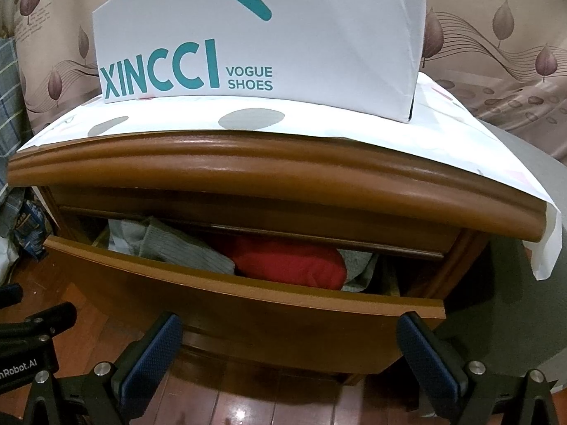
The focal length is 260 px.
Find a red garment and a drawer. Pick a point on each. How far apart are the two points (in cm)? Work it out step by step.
Red garment: at (260, 258), depth ≈ 18.5 cm
Drawer: at (271, 323), depth ≈ 17.6 cm
Offset in the image plane ≈ 4.7 cm
Depth offset = 18.5 − 17.6 = 0.9 cm
Distance = √(offset in the image plane² + depth offset²) = √(4.7² + 0.9²) = 4.8 cm
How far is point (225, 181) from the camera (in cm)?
10.8
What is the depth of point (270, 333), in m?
0.19
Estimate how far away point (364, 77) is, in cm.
11.3
